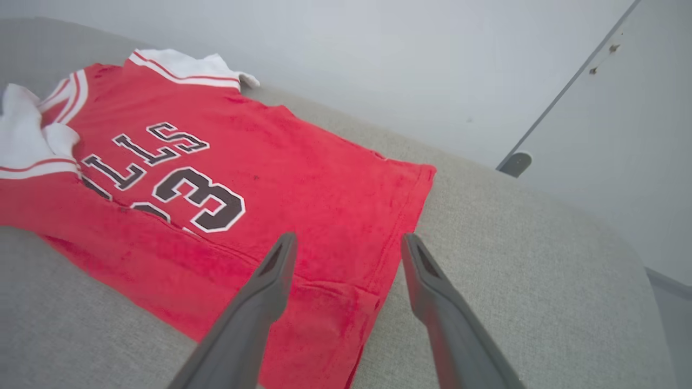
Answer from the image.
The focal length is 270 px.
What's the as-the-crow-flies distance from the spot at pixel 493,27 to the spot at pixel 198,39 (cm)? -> 55.8 cm.
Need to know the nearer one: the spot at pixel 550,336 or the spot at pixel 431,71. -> The spot at pixel 550,336.
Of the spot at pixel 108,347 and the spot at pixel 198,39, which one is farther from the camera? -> The spot at pixel 198,39.
